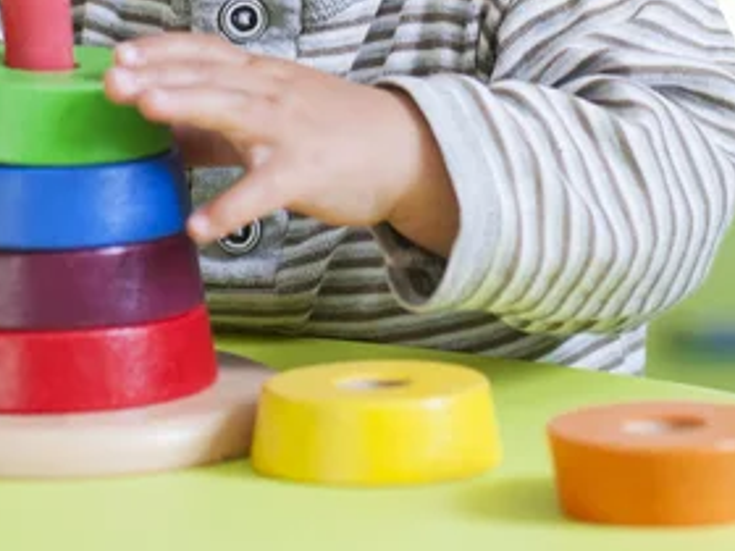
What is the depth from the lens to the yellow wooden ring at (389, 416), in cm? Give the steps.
Edges: (253, 430), (496, 419)
Actual span parallel to the image plane ≈ 6.1 cm
Span in the image = sqrt((496 - 253)^2 + (430 - 419)^2) = 243 px
Focal length ≈ 4530 px
Distance = focal length * actual span / span in the image = 4530 * 6.1 / 243 = 113.7 cm
